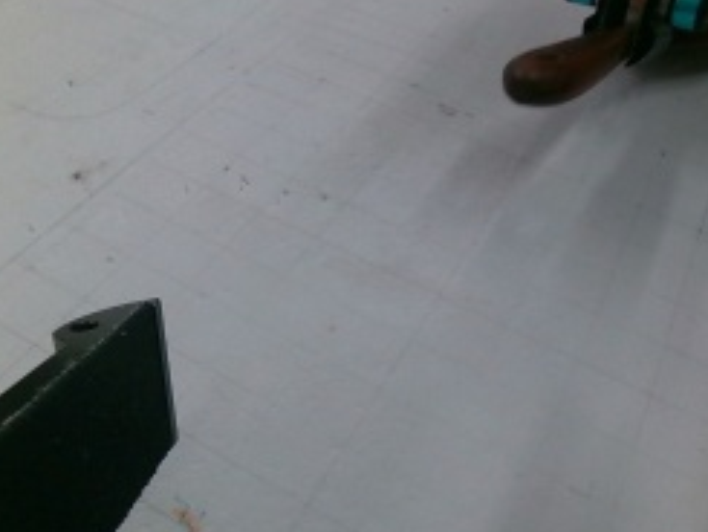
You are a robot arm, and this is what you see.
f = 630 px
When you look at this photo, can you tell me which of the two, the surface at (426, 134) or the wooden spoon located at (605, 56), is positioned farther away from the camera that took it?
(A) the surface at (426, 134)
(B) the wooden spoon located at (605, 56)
A
